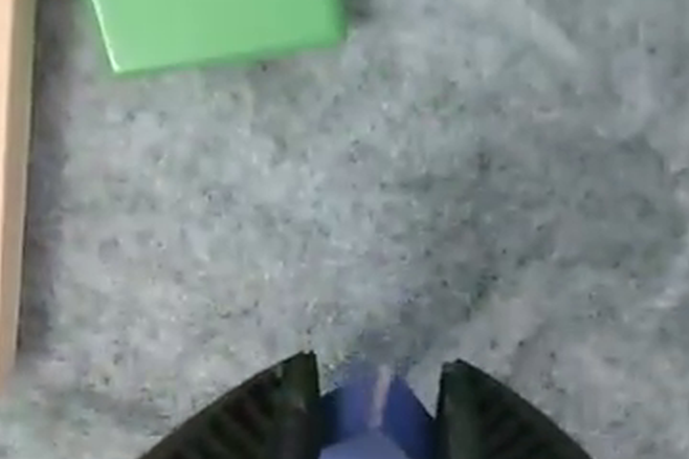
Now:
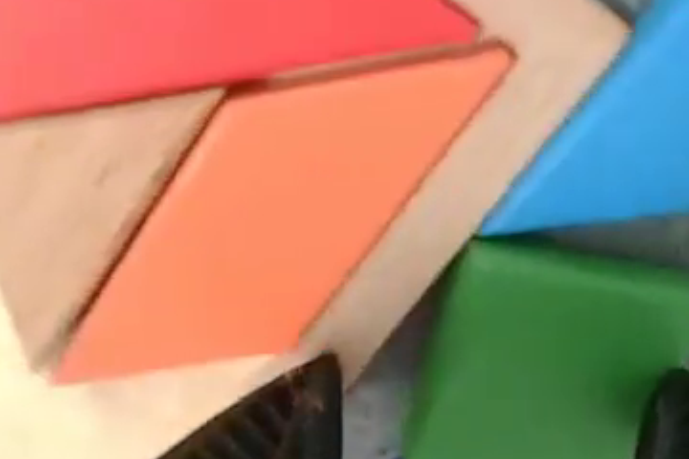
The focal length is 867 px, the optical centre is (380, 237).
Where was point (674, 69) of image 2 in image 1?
out of view
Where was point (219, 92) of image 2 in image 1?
out of view
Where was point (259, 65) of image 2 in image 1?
out of view
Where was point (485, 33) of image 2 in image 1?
out of view
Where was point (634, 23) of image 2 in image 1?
out of view
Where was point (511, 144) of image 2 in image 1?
out of view
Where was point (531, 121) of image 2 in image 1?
out of view
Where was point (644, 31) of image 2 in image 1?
out of view
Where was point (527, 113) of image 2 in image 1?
out of view
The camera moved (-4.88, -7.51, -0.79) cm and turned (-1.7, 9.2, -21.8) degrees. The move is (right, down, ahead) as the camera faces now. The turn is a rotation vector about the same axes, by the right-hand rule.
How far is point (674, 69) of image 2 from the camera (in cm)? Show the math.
Match in image 1: out of view, so can't triangulate
Estimated depth ≈ 10.5 cm
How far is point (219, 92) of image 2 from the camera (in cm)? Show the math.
Match in image 1: out of view, so can't triangulate
Estimated depth ≈ 10.5 cm
